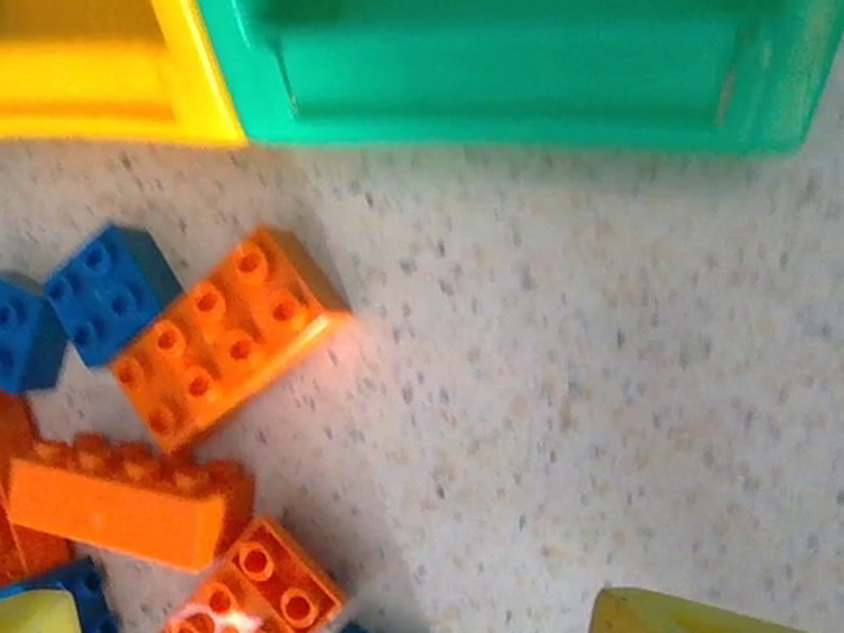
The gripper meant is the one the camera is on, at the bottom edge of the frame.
how should u move the fingers to reach the green bin at [512, 70] (side, height, depth)
Give it in cm.

right by 3.7, then up by 5.5, then forward by 9.5

Is the orange brick at [236, 630] within 4 cm of the gripper's line of approach?

no

How much further along its pointing direction must the tool tip go to reach the level of the orange brick at [236, 630], in cm? Digits only.

8.1

